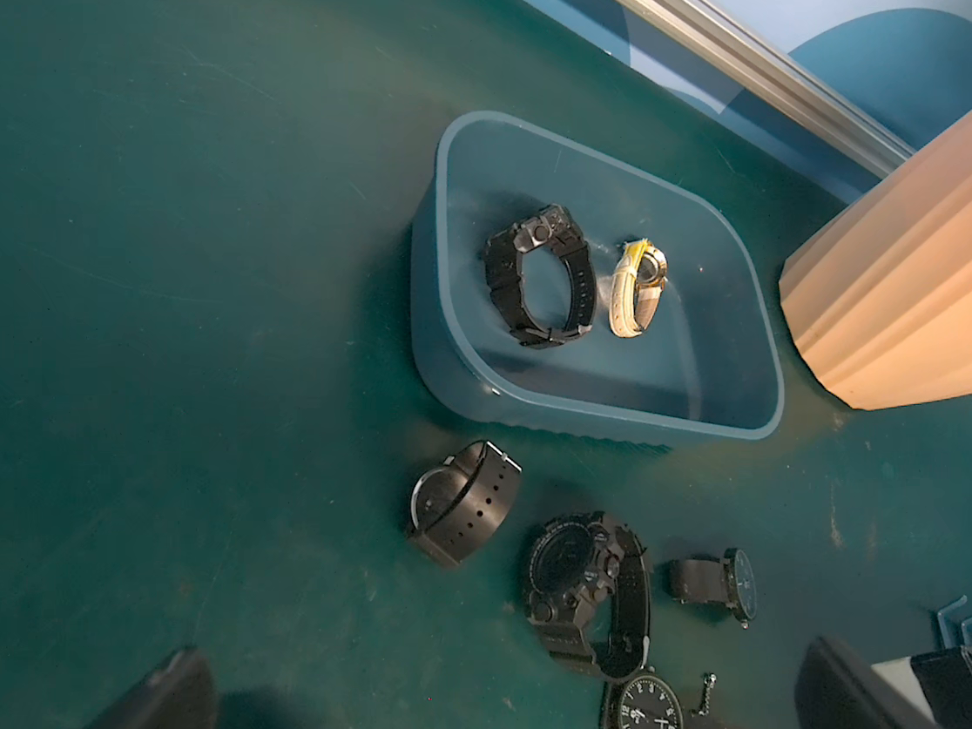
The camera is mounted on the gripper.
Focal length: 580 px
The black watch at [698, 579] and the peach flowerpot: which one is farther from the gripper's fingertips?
peach flowerpot
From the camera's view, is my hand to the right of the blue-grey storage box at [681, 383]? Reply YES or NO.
NO.
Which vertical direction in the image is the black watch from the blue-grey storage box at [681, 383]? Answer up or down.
down
